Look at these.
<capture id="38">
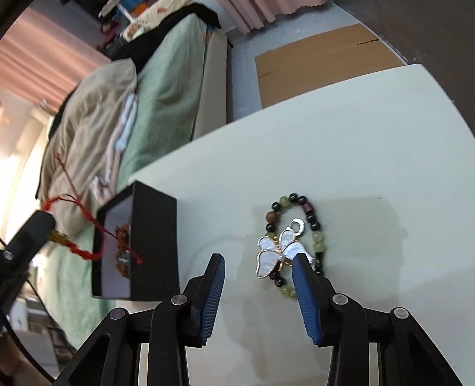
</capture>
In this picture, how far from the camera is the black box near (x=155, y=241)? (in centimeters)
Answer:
19.1 cm
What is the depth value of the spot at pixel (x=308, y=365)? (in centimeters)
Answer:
10.6 cm
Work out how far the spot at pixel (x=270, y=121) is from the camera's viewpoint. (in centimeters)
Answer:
20.3 cm
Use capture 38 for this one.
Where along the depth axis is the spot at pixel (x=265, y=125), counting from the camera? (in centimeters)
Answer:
20.5 cm
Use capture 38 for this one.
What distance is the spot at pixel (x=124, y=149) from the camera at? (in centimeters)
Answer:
41.7 cm
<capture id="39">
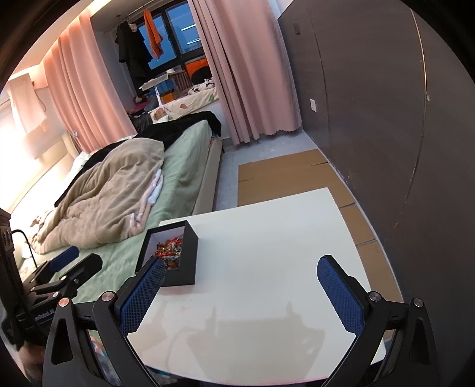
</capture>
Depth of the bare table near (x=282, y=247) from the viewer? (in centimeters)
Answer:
31.6 cm
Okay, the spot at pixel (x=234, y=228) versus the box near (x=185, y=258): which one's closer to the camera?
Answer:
The box near (x=185, y=258)
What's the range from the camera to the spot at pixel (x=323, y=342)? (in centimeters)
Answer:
17.8 cm
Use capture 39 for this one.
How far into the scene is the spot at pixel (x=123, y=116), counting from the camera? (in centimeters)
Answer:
149.5 cm
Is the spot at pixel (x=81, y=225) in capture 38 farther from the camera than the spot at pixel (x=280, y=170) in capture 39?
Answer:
No
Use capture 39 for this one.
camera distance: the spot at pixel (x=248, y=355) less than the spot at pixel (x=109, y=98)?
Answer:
Yes
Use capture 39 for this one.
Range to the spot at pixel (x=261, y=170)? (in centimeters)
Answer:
134.5 cm
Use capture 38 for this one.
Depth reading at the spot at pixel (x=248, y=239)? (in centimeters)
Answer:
17.1 cm
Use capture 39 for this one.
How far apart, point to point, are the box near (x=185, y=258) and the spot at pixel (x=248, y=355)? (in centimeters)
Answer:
19.6 cm
